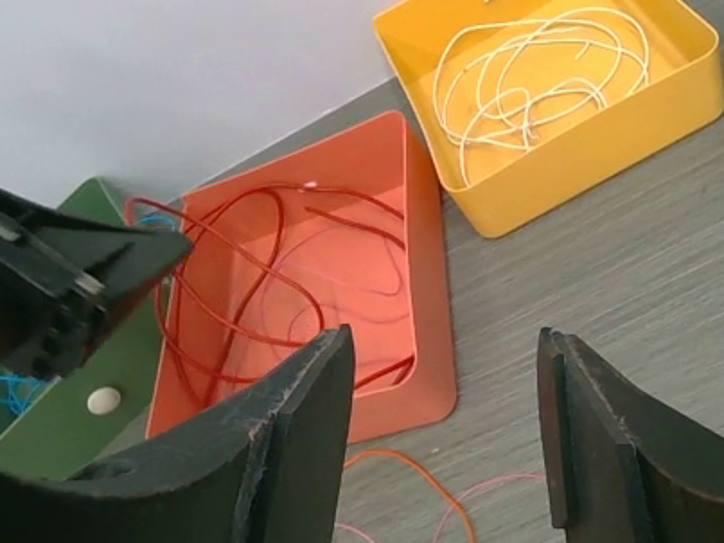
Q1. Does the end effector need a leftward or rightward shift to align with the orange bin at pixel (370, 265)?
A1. left

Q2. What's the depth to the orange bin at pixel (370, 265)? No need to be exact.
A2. 20 inches

